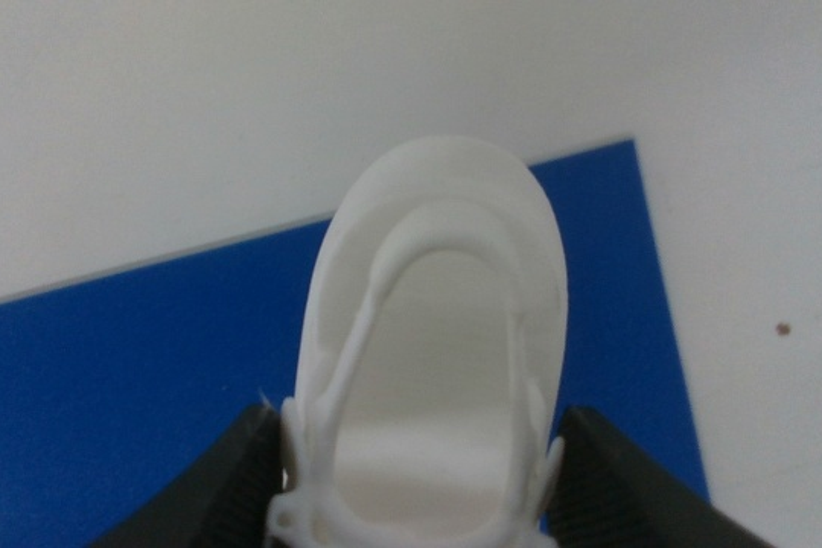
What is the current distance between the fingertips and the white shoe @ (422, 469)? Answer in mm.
7

